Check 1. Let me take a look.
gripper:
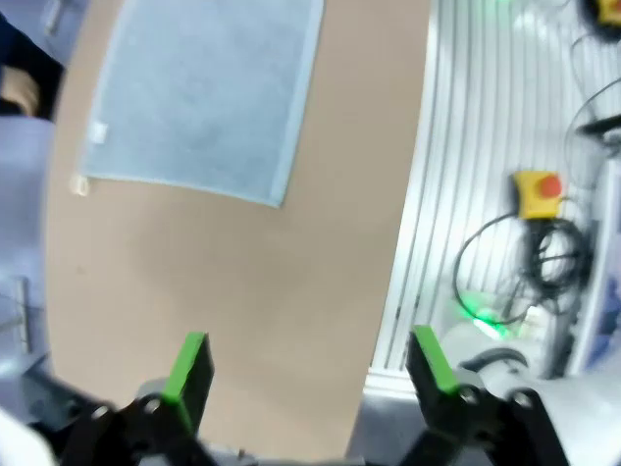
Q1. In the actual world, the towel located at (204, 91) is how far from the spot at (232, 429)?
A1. ~535 mm

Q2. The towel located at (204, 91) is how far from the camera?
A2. ~470 mm

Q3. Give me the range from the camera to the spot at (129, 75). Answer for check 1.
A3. ~478 mm

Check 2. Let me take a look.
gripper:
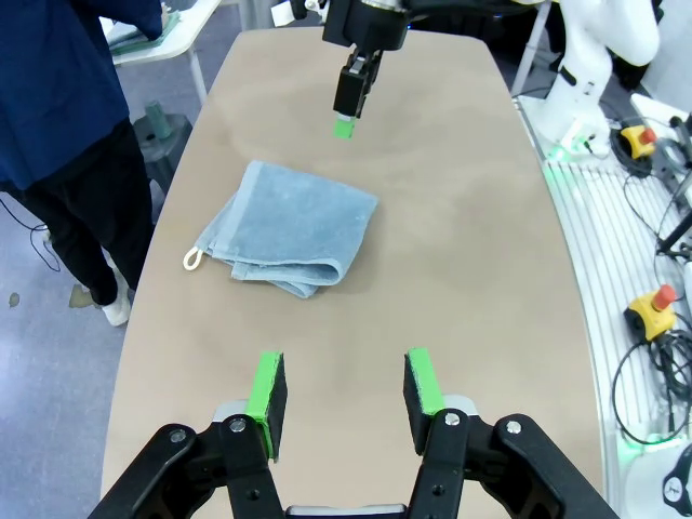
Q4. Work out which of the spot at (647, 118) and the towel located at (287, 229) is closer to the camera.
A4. the towel located at (287, 229)

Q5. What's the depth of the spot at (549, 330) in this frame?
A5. ~454 mm

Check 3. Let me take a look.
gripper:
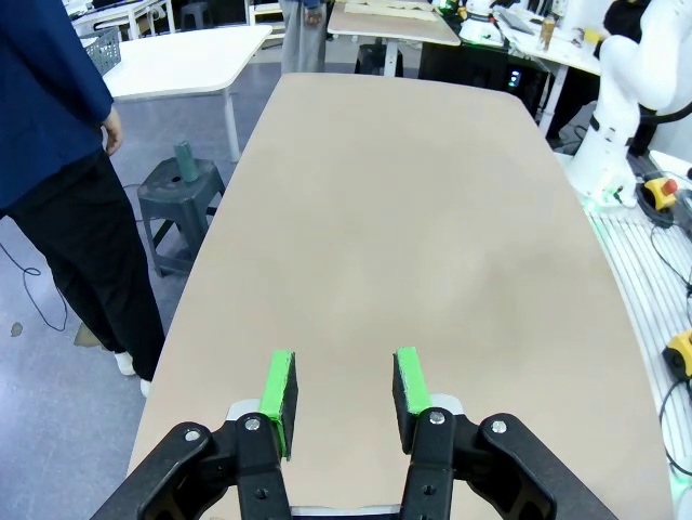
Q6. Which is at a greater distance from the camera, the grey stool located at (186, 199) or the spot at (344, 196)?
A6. the grey stool located at (186, 199)

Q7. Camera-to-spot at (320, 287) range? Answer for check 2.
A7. ~484 mm

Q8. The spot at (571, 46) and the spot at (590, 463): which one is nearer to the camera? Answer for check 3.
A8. the spot at (590, 463)

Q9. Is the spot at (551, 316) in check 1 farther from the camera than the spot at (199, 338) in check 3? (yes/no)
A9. yes

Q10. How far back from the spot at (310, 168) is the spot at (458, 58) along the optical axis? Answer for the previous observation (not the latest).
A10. ~178 mm

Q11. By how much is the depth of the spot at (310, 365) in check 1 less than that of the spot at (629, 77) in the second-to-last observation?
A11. 1784 mm

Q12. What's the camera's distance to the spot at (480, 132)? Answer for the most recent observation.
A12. ~733 mm

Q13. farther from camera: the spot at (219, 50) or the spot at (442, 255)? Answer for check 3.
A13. the spot at (219, 50)

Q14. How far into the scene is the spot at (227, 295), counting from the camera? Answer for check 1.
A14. ~497 mm

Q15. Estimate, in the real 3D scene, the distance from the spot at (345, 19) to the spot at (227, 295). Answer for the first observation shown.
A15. ~432 mm

